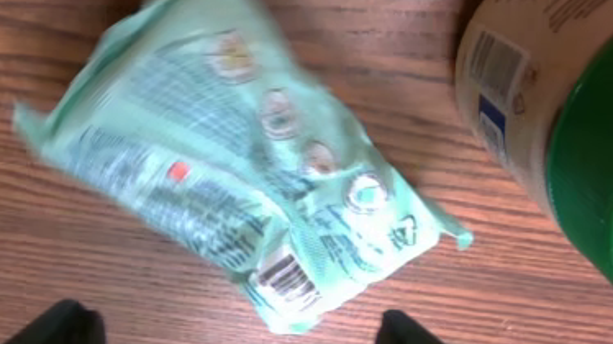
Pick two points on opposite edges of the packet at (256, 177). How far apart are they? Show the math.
True span ≈ 9.3 cm
Endpoints: (108, 29), (366, 287)
Span in pixels = sqrt((366 - 108)^2 + (287 - 29)^2) = 365 px
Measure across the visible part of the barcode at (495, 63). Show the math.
True span ≈ 1.2 cm
Endpoints: (485, 89), (504, 42)
Span in pixels = sqrt((504 - 485)^2 + (89 - 42)^2) = 51 px
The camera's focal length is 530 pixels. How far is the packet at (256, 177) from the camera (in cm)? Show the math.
Depth = focal length * true span / span in pixels = 530 * 9.3 / 365 = 13.5 cm
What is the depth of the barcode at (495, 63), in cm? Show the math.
Depth = focal length * true span / span in pixels = 530 * 1.2 / 51 = 12.5 cm
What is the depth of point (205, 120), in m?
0.127
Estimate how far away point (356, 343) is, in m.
0.206
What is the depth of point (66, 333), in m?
0.079
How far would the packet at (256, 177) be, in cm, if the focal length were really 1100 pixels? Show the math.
Depth = focal length * true span / span in pixels = 1100 * 9.3 / 365 = 28.0 cm
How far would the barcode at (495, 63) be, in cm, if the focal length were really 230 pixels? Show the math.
Depth = focal length * true span / span in pixels = 230 * 1.2 / 51 = 5.4 cm
